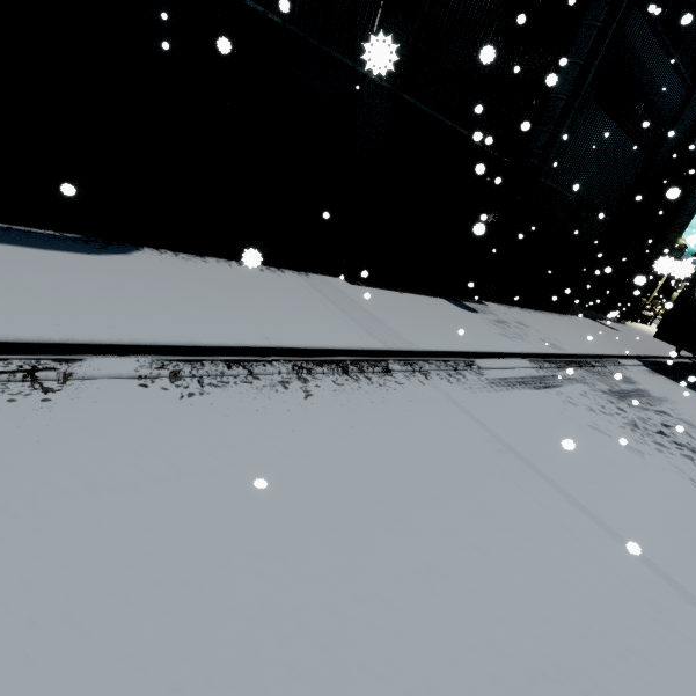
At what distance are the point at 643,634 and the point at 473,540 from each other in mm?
1634

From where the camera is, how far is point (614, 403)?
924 centimetres

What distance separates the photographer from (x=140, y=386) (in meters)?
4.28

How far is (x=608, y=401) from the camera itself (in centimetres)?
927

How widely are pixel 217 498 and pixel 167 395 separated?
1604mm

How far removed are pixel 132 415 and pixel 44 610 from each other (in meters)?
1.89

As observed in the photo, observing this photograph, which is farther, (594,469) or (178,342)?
(594,469)

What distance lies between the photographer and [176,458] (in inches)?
138

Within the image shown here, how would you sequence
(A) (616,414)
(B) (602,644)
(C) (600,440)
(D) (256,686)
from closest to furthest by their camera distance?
(D) (256,686)
(B) (602,644)
(C) (600,440)
(A) (616,414)

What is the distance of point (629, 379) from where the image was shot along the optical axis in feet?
39.8

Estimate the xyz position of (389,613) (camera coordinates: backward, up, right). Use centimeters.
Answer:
(-279, -202, 32)

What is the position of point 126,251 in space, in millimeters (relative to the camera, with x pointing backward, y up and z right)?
(-7435, 1891, -4342)

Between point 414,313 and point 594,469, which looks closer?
point 594,469

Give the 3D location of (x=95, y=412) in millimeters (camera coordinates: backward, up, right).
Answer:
(-3731, -644, -2495)

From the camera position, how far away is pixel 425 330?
8906 mm

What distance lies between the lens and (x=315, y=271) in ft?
34.9

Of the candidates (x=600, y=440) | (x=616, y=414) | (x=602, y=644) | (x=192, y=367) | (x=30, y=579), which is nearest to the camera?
(x=30, y=579)

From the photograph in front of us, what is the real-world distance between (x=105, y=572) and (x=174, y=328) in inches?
132

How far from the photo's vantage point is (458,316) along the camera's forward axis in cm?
1137

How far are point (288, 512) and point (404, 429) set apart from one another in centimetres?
229

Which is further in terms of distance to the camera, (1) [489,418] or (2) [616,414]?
(2) [616,414]

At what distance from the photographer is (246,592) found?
2.63 metres

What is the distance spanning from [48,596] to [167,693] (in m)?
0.95
